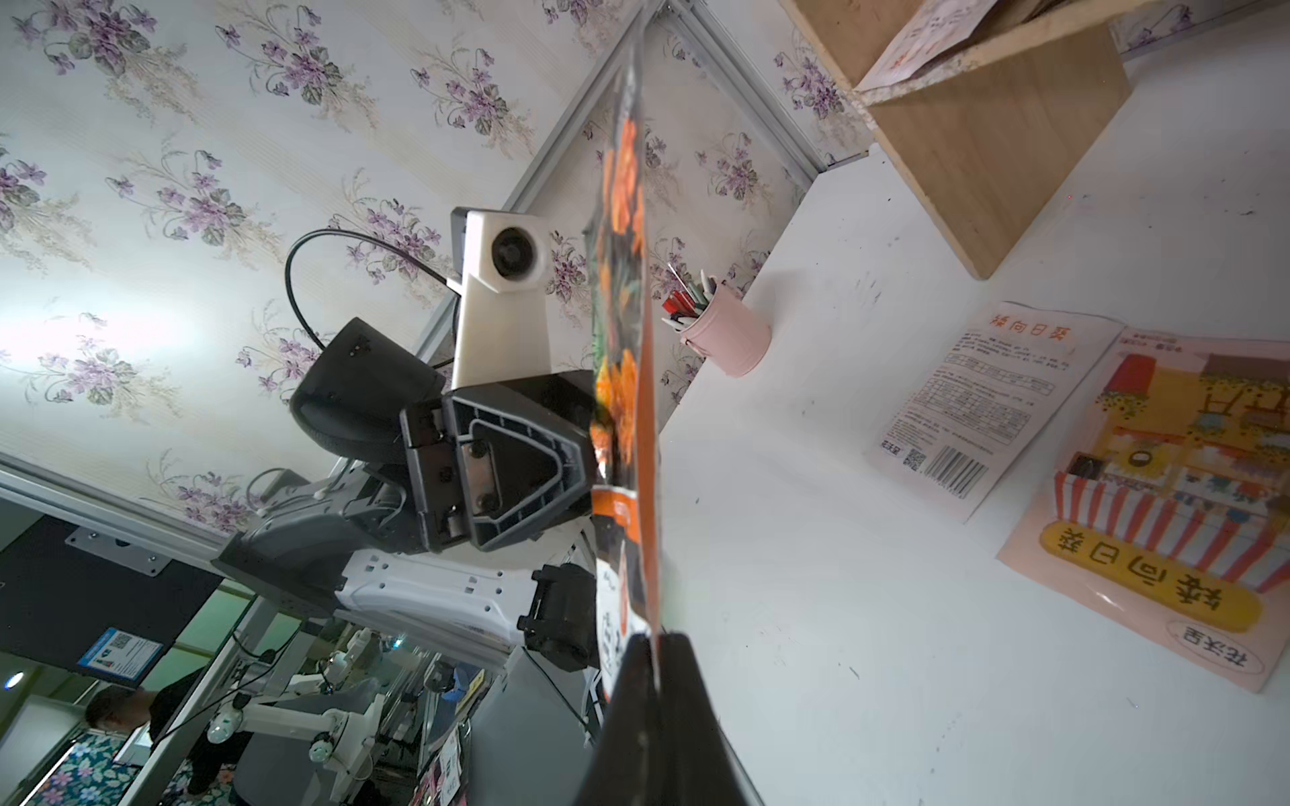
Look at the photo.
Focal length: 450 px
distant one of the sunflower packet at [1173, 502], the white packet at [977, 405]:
The white packet.
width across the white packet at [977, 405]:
10.3 cm.
